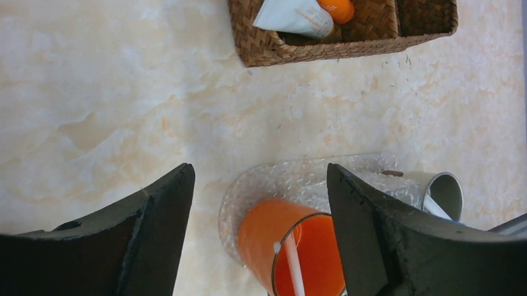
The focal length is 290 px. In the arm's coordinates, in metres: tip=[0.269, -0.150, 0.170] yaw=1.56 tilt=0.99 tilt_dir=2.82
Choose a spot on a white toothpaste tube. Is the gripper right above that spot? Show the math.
White toothpaste tube: pixel (291, 13)
Going straight down, the gripper lands at: (193, 160)
Error right in the picture ≈ 0.053 m
Error up in the picture ≈ 0.117 m
Picture right, in the arm's axes = (cos(yaw), sin(yaw)) = (cos(1.56), sin(1.56)) = (0.011, 1.000)
Picture up, in the arm's axes = (-sin(yaw), cos(yaw)) = (-1.000, 0.011)
Move = error right × picture right + error up × picture up = 0.053 × (0.011, 1.000) + 0.117 × (-1.000, 0.011) = (-0.116, 0.054) m
New position = tip + move = (0.269, -0.150) + (-0.116, 0.054) = (0.153, -0.096) m
Distance to move = √((-0.116)² + 0.054²) = 0.128 m
Lined up (within 0.02 m)? 0.128 ≥ 0.02, so no
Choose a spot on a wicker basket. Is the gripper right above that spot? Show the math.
Wicker basket: pixel (403, 0)
Going straight down, the gripper lands at: (193, 160)
Error right in the picture ≈ 0.287 m
Error up in the picture ≈ 0.219 m
Picture right, in the arm's axes = (cos(yaw), sin(yaw)) = (cos(1.56), sin(1.56)) = (0.011, 1.000)
Picture up, in the arm's axes = (-sin(yaw), cos(yaw)) = (-1.000, 0.011)
Move = error right × picture right + error up × picture up = 0.287 × (0.011, 1.000) + 0.219 × (-1.000, 0.011) = (-0.216, 0.289) m
New position = tip + move = (0.269, -0.150) + (-0.216, 0.289) = (0.053, 0.139) m
Distance to move = √((-0.216)² + 0.289²) = 0.361 m
Lined up (within 0.02 m)? 0.361 ≥ 0.02, so no
